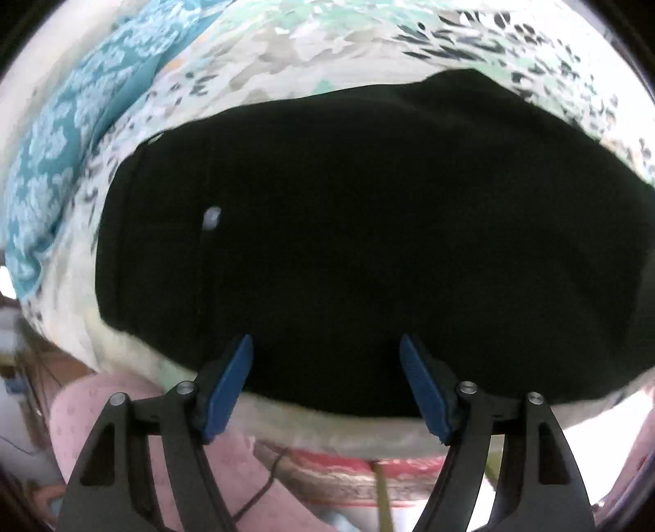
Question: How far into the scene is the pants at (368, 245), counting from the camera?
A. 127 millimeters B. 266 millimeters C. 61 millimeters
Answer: A

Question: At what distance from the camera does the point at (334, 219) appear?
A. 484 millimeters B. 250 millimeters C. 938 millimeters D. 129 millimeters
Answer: D

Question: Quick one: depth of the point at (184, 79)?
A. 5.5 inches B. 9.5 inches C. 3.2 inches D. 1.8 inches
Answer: B

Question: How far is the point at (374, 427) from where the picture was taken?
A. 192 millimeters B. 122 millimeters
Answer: B

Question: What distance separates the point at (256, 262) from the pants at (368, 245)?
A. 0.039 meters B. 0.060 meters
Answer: B

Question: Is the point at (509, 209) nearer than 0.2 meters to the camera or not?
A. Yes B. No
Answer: A

